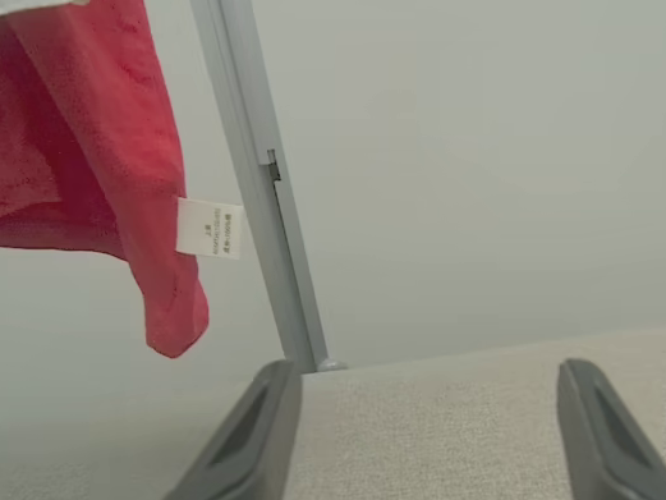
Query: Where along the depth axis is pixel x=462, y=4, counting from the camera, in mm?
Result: 656 mm
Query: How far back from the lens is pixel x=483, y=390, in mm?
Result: 396 mm
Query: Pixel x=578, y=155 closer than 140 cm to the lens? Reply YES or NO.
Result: YES
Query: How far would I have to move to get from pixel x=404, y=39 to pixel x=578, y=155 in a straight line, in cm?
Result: 22.2 cm
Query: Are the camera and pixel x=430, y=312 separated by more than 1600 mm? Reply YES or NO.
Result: NO
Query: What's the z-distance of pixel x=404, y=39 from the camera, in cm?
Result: 67.4 cm
